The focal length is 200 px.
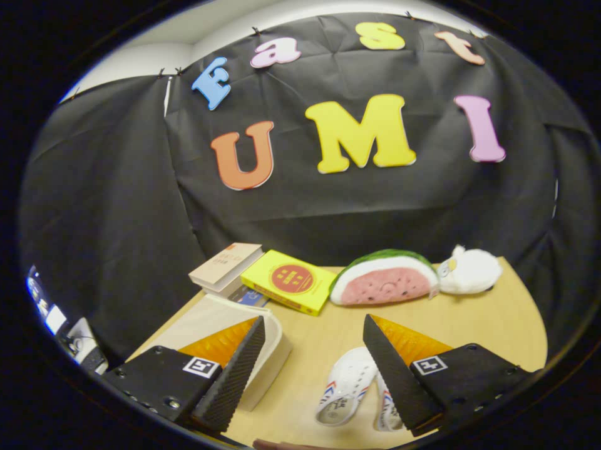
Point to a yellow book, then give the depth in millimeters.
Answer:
(288,281), 531 millimeters

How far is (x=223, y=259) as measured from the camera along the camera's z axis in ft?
2.102

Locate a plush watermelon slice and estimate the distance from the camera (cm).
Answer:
(385,279), 38.5 cm

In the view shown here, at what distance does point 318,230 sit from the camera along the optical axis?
2.447ft

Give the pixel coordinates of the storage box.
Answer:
(225,324)

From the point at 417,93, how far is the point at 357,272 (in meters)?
0.667

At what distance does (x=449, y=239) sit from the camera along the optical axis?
0.579 meters

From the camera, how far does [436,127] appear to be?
1.464 ft

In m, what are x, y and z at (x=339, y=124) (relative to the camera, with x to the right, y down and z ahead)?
(0.119, -0.375, 0.569)

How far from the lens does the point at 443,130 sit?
439 millimetres

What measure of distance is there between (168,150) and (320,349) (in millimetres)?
1193

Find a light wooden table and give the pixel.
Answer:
(476, 319)

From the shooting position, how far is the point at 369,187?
0.616 m

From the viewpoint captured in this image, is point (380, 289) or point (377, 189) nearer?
point (380, 289)

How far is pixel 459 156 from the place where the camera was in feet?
1.468

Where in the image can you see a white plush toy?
(469, 270)

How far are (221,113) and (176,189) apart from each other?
500 millimetres

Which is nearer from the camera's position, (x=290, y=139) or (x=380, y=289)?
(x=380, y=289)

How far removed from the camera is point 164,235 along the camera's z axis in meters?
0.839

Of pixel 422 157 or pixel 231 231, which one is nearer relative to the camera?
pixel 422 157

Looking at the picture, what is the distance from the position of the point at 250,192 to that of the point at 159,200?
50.8 cm

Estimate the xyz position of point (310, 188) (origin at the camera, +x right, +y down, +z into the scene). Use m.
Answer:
(0.035, -0.147, 0.697)
